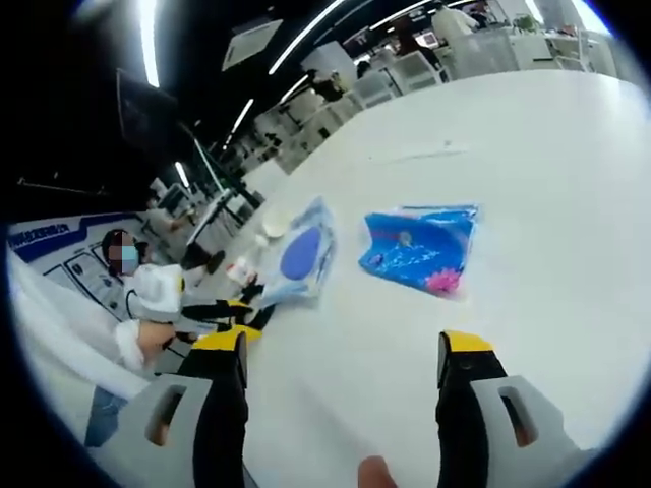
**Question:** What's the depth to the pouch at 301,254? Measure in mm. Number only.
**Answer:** 356

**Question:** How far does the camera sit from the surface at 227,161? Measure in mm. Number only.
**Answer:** 4424

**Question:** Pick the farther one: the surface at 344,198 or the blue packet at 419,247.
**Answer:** surface at 344,198

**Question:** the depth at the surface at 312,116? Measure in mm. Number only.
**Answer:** 4181

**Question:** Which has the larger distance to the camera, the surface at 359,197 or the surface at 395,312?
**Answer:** surface at 359,197

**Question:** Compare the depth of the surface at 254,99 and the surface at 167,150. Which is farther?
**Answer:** surface at 254,99

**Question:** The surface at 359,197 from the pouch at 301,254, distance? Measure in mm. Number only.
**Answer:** 146

